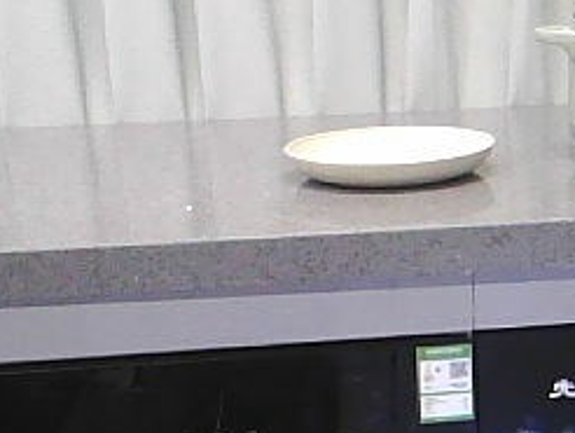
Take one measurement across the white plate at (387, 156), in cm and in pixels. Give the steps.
True span ≈ 17.4 cm
Opposite edges: (288, 156), (485, 156)
Apparent span = 485 - 288 = 197 px
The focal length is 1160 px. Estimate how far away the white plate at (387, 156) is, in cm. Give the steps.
Depth = focal length × true span / apparent span = 1160 × 17.4 / 197 = 102.5 cm
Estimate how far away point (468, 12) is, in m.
1.470
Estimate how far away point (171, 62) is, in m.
1.442
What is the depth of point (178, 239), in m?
0.870
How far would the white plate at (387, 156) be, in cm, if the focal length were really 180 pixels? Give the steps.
Depth = focal length × true span / apparent span = 180 × 17.4 / 197 = 15.9 cm
